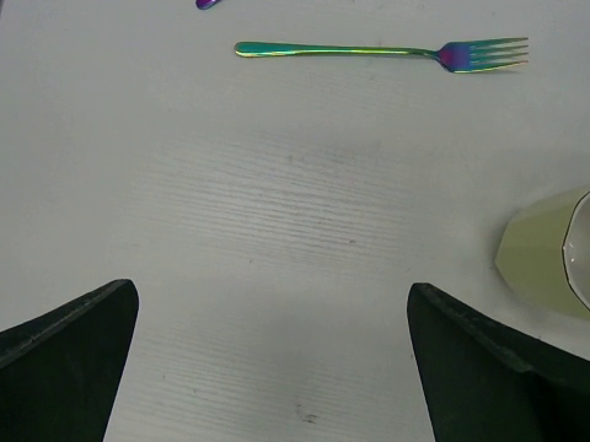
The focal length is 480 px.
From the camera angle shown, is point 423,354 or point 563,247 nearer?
point 423,354

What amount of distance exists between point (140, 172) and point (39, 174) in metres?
0.08

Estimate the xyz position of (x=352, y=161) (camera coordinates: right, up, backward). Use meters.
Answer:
(0.042, 0.043, -0.355)

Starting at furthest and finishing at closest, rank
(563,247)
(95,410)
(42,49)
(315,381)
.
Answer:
(42,49) → (315,381) → (563,247) → (95,410)

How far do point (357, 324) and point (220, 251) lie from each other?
0.11 m

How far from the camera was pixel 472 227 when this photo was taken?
350mm

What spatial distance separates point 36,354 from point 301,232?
26.6cm

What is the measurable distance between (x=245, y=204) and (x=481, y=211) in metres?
0.17

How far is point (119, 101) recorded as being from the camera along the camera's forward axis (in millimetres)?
359

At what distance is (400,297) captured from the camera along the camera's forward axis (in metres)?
0.34

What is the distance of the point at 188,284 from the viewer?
1.136 ft

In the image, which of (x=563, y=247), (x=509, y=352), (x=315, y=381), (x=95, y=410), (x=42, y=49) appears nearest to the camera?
(x=509, y=352)

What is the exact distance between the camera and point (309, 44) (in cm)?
36.4

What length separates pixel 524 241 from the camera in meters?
0.30

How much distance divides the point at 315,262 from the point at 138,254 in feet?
0.42

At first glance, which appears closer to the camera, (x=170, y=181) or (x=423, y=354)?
(x=423, y=354)

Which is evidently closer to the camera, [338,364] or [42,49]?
[338,364]

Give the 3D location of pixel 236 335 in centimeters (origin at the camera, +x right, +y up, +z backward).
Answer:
(-4.2, -8.3, -34.3)

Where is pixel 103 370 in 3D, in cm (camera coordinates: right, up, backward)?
(-5.0, -3.9, -12.3)

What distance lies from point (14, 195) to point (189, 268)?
0.14 m

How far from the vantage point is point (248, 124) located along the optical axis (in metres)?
0.36

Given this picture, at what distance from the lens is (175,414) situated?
33.7 centimetres

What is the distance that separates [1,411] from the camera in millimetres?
79
